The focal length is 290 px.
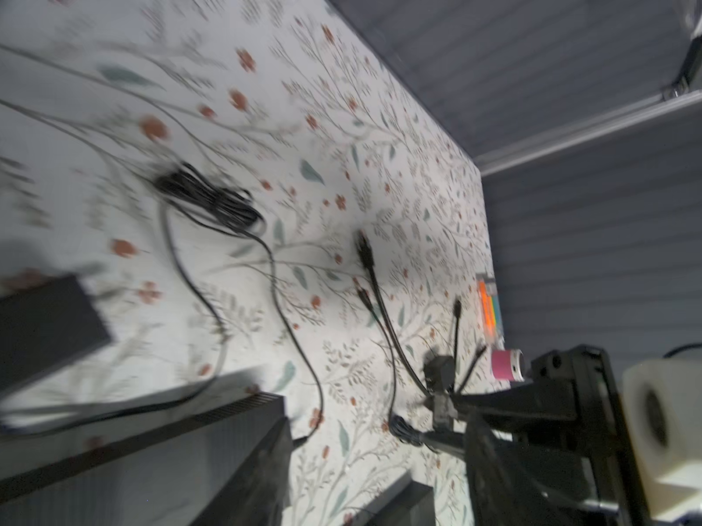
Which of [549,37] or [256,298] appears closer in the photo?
[256,298]

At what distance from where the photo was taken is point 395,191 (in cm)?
42.5

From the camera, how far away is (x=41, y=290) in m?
0.134

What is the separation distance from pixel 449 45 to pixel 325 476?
0.580 metres

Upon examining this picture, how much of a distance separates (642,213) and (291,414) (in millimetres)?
816

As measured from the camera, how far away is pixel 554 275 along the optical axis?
710mm

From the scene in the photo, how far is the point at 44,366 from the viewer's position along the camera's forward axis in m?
0.131

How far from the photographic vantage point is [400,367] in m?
0.368

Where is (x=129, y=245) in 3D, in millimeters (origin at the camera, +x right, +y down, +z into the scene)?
(-125, -9, 180)

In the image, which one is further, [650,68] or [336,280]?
[650,68]

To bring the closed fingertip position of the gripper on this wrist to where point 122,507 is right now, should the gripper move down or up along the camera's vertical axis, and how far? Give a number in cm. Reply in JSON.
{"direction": "down", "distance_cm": 5.0}

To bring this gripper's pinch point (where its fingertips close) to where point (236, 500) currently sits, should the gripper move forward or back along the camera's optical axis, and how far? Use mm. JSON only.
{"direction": "back", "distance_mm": 29}

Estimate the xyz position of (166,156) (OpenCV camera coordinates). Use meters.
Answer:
(-0.118, -0.064, 0.203)

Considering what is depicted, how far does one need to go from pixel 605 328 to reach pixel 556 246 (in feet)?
0.680

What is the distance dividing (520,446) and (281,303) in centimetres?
18.7

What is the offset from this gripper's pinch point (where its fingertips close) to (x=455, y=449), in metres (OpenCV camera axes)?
(0.048, 0.042, 0.059)

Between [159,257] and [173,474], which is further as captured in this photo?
[159,257]

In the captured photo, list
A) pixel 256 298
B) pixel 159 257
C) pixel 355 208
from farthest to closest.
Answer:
1. pixel 355 208
2. pixel 256 298
3. pixel 159 257

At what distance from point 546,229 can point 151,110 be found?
0.829 m

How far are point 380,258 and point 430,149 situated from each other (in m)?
0.289

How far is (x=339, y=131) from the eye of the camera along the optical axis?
34.6cm

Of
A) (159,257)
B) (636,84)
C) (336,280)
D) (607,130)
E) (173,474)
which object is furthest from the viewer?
(607,130)

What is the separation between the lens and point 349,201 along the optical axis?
34.1 cm

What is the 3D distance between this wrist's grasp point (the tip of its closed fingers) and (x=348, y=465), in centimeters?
22.3

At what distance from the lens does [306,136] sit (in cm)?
30.2

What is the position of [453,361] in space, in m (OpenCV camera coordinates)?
(0.155, 0.137, 0.429)

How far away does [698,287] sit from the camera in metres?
0.537
